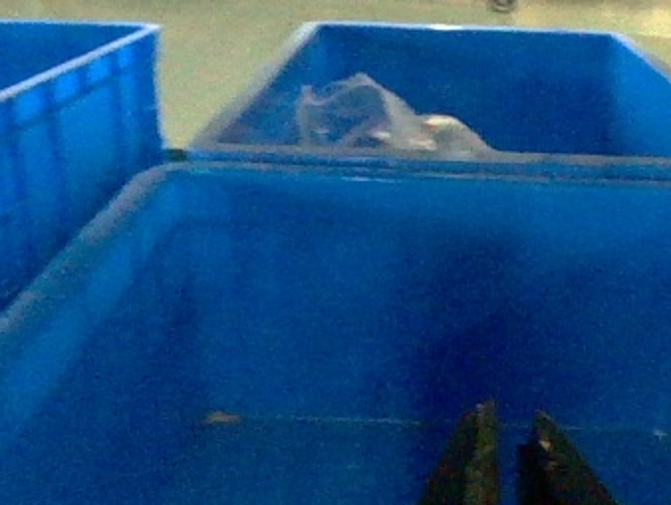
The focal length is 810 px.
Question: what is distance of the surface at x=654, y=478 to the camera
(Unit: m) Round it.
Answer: 0.42 meters

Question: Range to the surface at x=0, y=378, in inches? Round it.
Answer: 10 inches

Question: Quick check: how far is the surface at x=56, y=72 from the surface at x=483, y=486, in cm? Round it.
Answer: 65 centimeters

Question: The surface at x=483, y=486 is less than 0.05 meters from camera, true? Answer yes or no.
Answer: No

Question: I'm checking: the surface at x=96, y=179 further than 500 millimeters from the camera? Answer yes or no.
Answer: Yes

